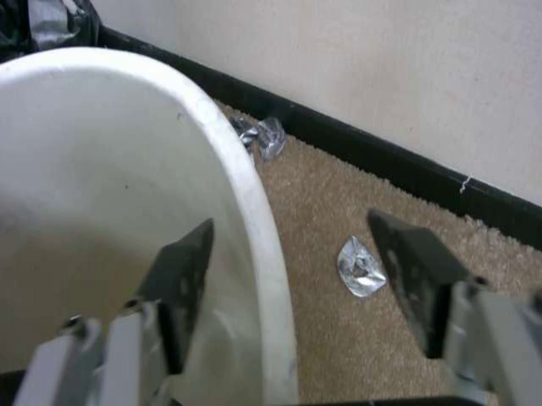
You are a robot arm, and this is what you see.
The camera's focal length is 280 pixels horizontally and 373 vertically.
Input: Is the camera more than 13cm away from the spot at (417,109)?
Output: Yes
Input: Is the camera more than 30cm away from the spot at (71,197)?
Output: No
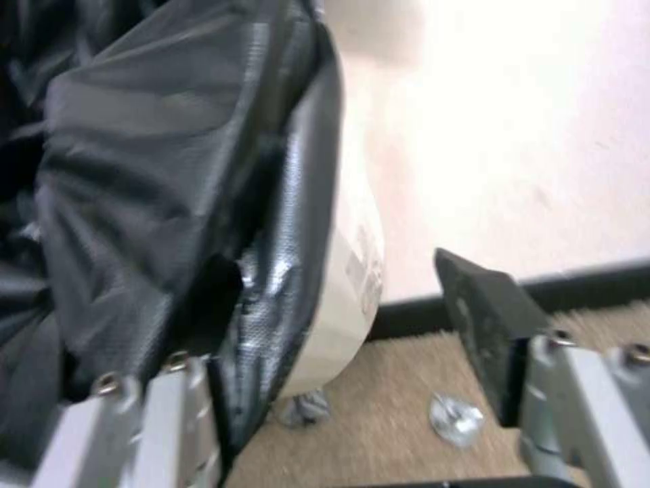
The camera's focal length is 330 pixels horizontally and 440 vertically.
Input: Is the camera more than 100cm away from the spot at (383,450)?
Output: No
Input: Is the camera more than 17cm away from the spot at (428,39)?
Output: Yes
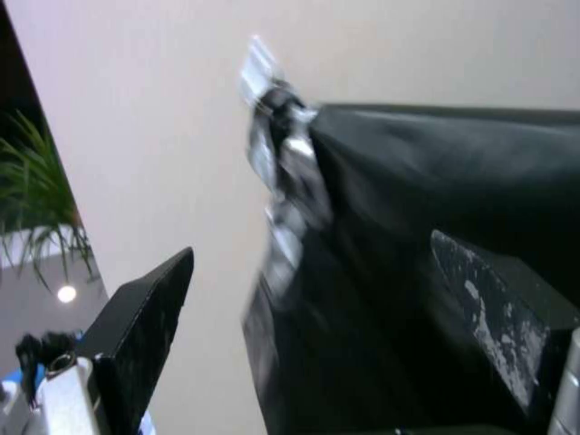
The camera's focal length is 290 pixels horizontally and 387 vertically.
Input: Is the camera more than 10cm away from the spot at (214,60)?
Output: Yes
Input: Is the camera more than 10cm away from the spot at (392,234)?
Output: Yes
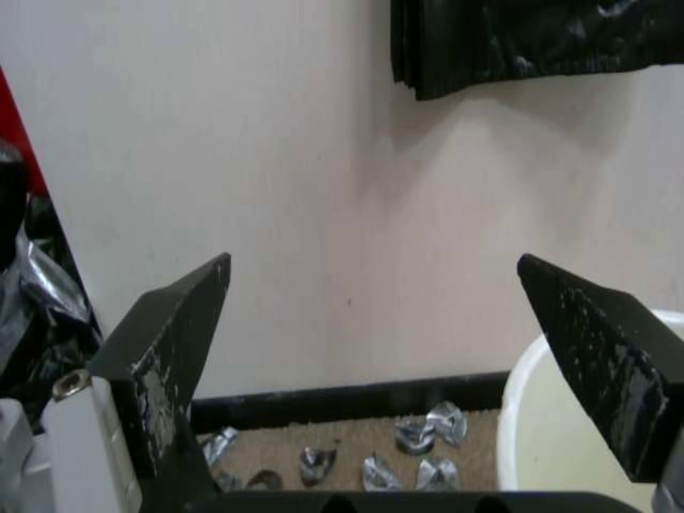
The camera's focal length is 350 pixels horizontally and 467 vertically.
Input: Is the camera more than 76cm away from the spot at (73,314)?
Output: No
Input: Is the camera more than 100cm away from the spot at (386,68)?
Output: No
